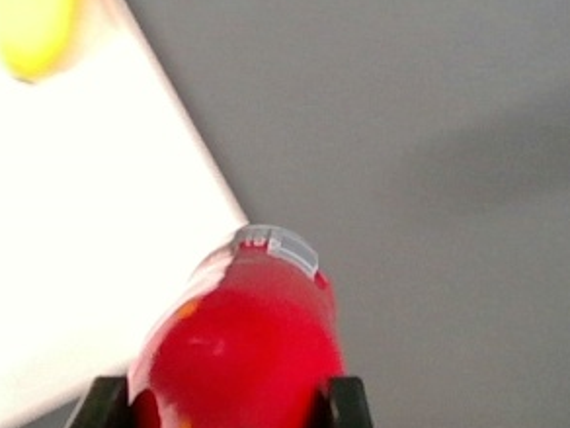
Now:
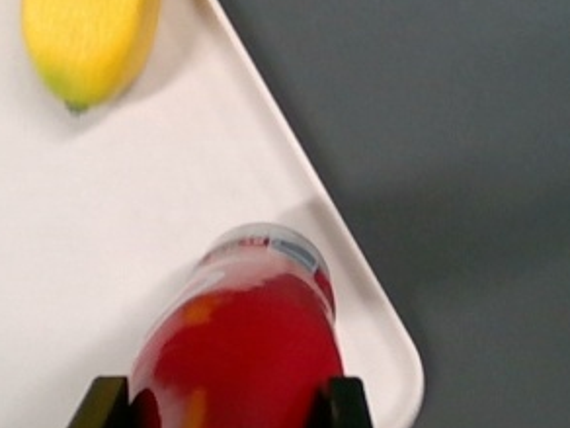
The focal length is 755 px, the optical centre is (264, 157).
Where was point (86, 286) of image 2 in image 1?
[35, 202]
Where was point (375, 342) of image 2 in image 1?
hidden
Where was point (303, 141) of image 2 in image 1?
[187, 109]
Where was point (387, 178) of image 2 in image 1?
[245, 138]
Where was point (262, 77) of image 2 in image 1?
[160, 64]
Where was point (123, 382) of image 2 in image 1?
on the gripper
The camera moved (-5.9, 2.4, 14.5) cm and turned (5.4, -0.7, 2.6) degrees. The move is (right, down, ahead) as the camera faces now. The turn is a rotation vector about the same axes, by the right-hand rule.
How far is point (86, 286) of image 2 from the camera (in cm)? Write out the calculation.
In image 1: (35, 202)
Lens distortion: small
With the camera's turn undone = (35, 202) rotated by (-5.4, 0.7, -2.6) degrees = (47, 284)
Parallax in x = 47 − 86 = -39 px
Pixels from centre = 47 − 264 = -217 px
Depth = (focal length × move right − pixels from centre × move ahead) / parallax = (755 × (-5.9) − (-217) × 14.5) / (-39) = (-4454.5 − (-3146.5)) / (-39) = -1308 / (-39) = 33.5 cm
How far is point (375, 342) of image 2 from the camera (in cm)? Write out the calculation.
In image 1: hidden, so can't triangulate
Depth ≈ 32.9 cm
